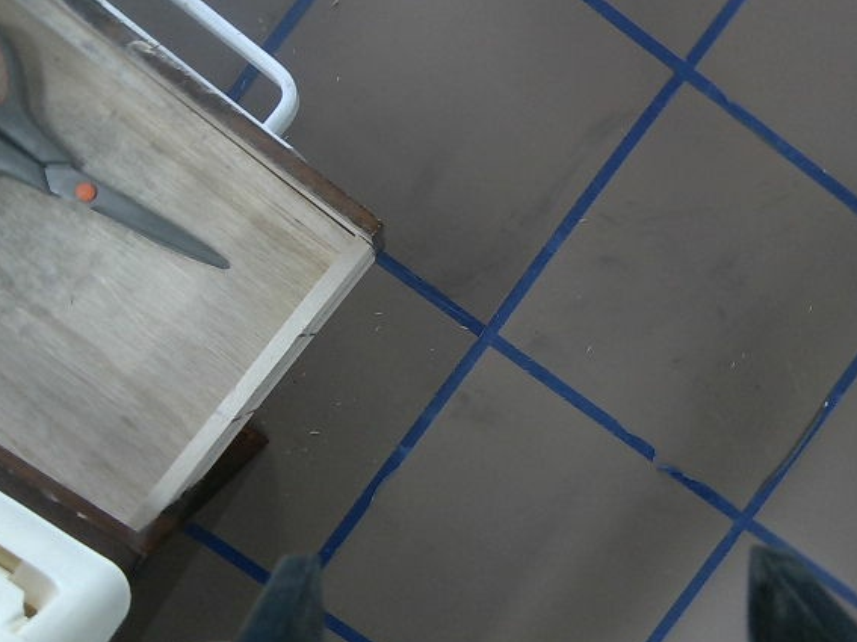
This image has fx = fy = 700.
Cam-frame TCP up/down to face the scissors = up
distance camera to the scissors (millimeters) = 365
